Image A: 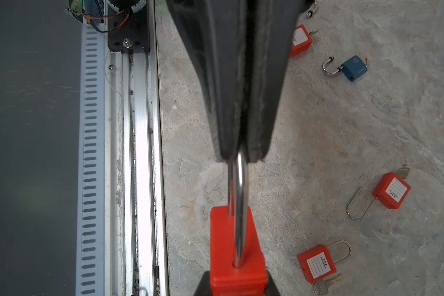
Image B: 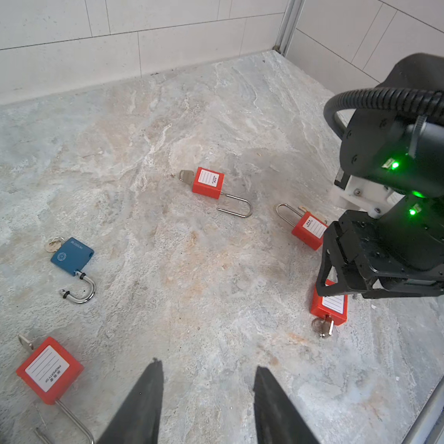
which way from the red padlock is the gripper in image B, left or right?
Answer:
left
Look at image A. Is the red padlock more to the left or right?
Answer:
right
